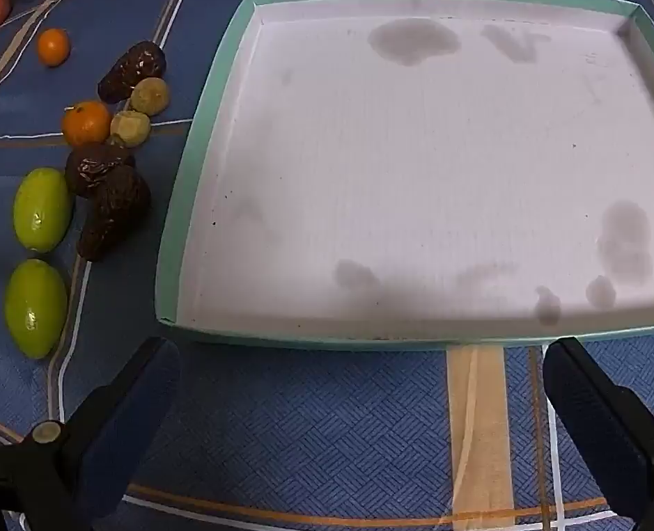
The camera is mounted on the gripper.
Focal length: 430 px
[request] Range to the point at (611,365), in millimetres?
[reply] 161 mm
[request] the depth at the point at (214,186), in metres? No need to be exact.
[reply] 0.22 m
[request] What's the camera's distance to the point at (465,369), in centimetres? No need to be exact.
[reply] 17 cm
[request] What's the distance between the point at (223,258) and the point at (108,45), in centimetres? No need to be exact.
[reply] 24 cm
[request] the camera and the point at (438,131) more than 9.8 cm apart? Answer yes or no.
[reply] yes
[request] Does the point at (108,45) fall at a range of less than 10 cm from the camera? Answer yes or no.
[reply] no
